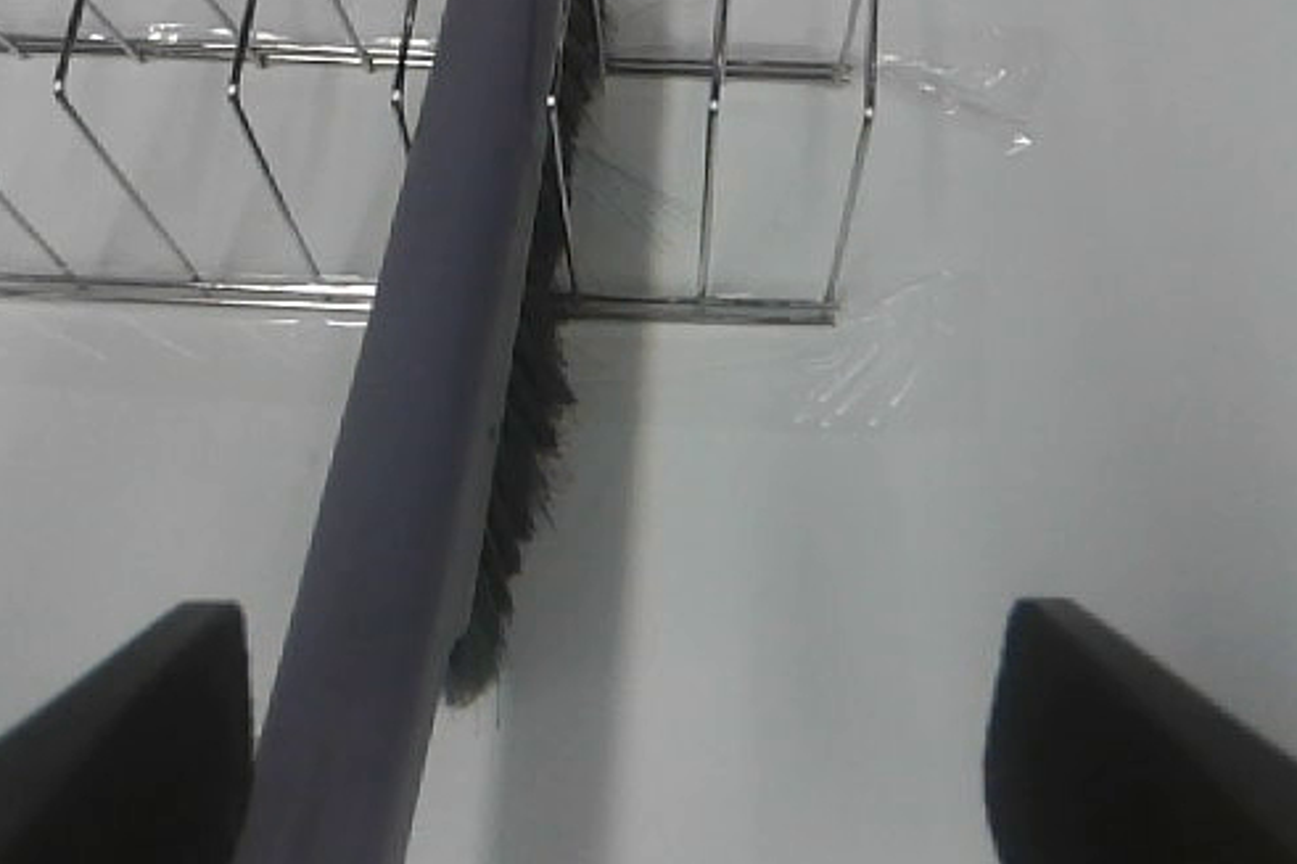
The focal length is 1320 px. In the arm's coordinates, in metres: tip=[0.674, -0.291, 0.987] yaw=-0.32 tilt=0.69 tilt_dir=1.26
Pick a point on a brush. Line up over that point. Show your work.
Brush: pixel (423, 455)
Spot straight below the gripper: (601, 766)
Error right in the picture ≈ -0.036 m
Error up in the picture ≈ 0.054 m
Picture right, in the arm's axes = (cos(yaw), sin(yaw)) = (cos(-0.32), sin(-0.32)) = (0.949, -0.315)
Picture up, in the arm's axes = (-sin(yaw), cos(yaw)) = (0.315, 0.949)
Move = error right · picture right + error up · picture up = -0.036 · (0.949, -0.315) + 0.054 · (0.315, 0.949) = (-0.017, 0.063) m
Target = tip + move = (0.674, -0.291) + (-0.017, 0.063) = (0.657, -0.228) m
Distance to move = √((-0.017)² + 0.063²) = 0.065 m
Already lined up (within 0.02 m)? 0.065 ≥ 0.02, so no
